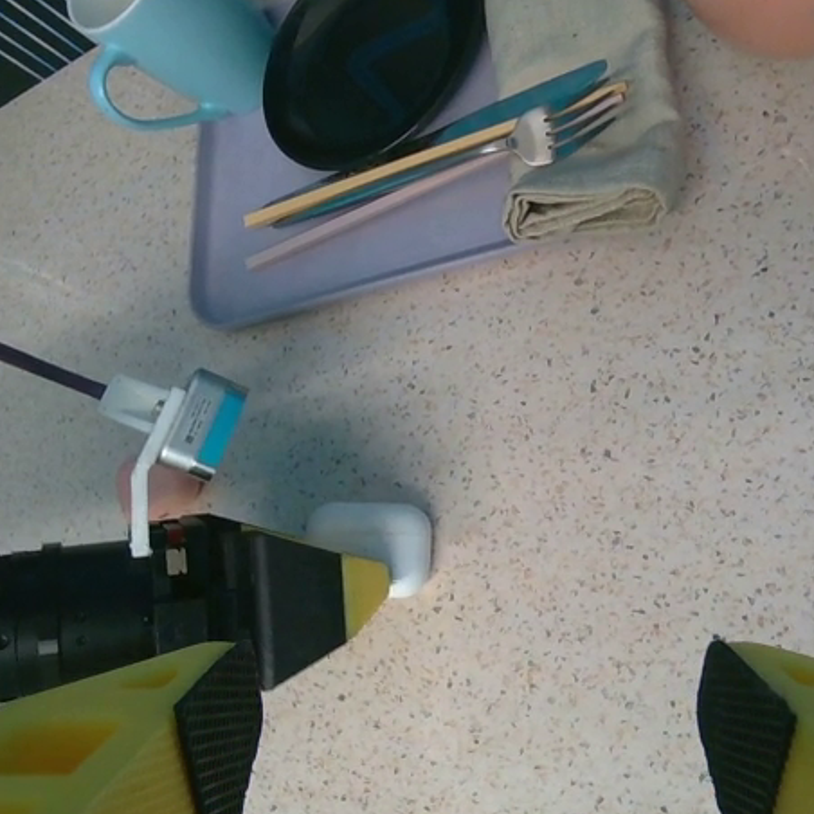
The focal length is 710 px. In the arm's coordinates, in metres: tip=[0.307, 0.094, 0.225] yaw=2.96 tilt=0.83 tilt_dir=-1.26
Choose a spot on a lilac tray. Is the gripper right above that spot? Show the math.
Lilac tray: pixel (451, 229)
Spot straight below the gripper: (724, 619)
Gap right in the image ≈ -0.118 m
Gap up in the image ≈ 0.197 m
Image right, in the arm's axes = (cos(yaw), sin(yaw)) = (cos(2.96), sin(2.96)) = (-0.984, 0.181)
Image up, in the arm's axes = (-sin(yaw), cos(yaw)) = (-0.181, -0.984)
Move = gap right · image right + gap up · image up = -0.118 · (-0.984, 0.181) + 0.197 · (-0.181, -0.984) = (0.080, -0.215) m
Target = tip + move = (0.307, 0.094) + (0.080, -0.215) = (0.387, -0.121) m
Length of the move = √(0.080² + (-0.215)²) = 0.229 m
Lined up (within 0.02 m)? 0.229 ≥ 0.02, so no
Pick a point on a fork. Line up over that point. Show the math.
Fork: pixel (542, 137)
Spot straight below the gripper: (724, 619)
Gap right in the image ≈ -0.056 m
Gap up in the image ≈ 0.217 m
Image right, in the arm's axes = (cos(yaw), sin(yaw)) = (cos(2.96), sin(2.96)) = (-0.984, 0.181)
Image up, in the arm's axes = (-sin(yaw), cos(yaw)) = (-0.181, -0.984)
Move = gap right · image right + gap up · image up = -0.056 · (-0.984, 0.181) + 0.217 · (-0.181, -0.984) = (0.016, -0.224) m
Target = tip + move = (0.307, 0.094) + (0.016, -0.224) = (0.323, -0.130) m
Length of the move = √(0.016² + (-0.224)²) = 0.225 m
Lined up already (within 0.02 m)? 0.225 ≥ 0.02, so no
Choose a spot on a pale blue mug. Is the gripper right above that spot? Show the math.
Pale blue mug: pixel (195, 31)
Spot straight below the gripper: (724, 619)
Gap right in the image ≈ -0.243 m
Gap up in the image ≈ 0.321 m
Image right, in the arm's axes = (cos(yaw), sin(yaw)) = (cos(2.96), sin(2.96)) = (-0.984, 0.181)
Image up, in the arm's axes = (-sin(yaw), cos(yaw)) = (-0.181, -0.984)
Move = gap right · image right + gap up · image up = -0.243 · (-0.984, 0.181) + 0.321 · (-0.181, -0.984) = (0.181, -0.360) m
Target = tip + move = (0.307, 0.094) + (0.181, -0.360) = (0.488, -0.266) m
Length of the move = √(0.181² + (-0.360)²) = 0.403 m
Lined up (within 0.02 m)? 0.403 ≥ 0.02, so no
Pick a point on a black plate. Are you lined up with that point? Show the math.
Black plate: pixel (370, 53)
Spot straight below the gripper: (724, 619)
Gap right in the image ≈ -0.162 m
Gap up in the image ≈ 0.315 m
Image right, in the arm's axes = (cos(yaw), sin(yaw)) = (cos(2.96), sin(2.96)) = (-0.984, 0.181)
Image up, in the arm's axes = (-sin(yaw), cos(yaw)) = (-0.181, -0.984)
Move = gap right · image right + gap up · image up = -0.162 · (-0.984, 0.181) + 0.315 · (-0.181, -0.984) = (0.102, -0.339) m
Target = tip + move = (0.307, 0.094) + (0.102, -0.339) = (0.409, -0.245) m
Length of the move = √(0.102² + (-0.339)²) = 0.354 m
Lined up (within 0.02 m)? 0.354 ≥ 0.02, so no
